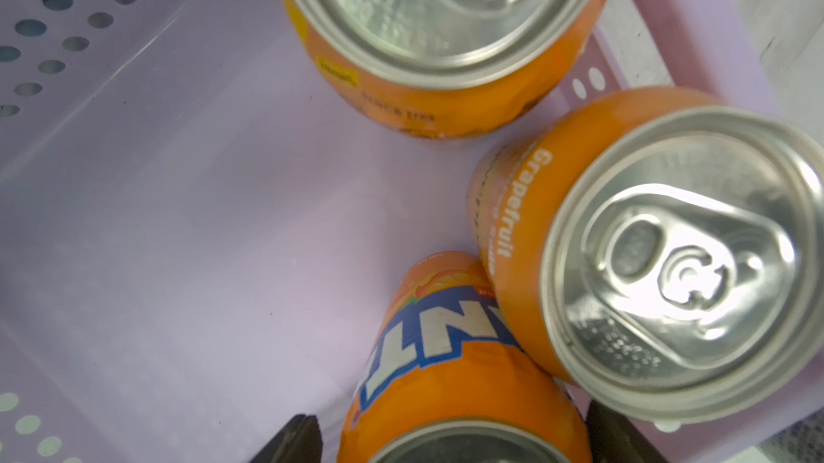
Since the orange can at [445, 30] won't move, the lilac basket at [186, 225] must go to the right in the image to meet it.
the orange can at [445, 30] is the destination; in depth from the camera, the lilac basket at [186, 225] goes closer
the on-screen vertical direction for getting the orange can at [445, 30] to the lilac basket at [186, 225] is down
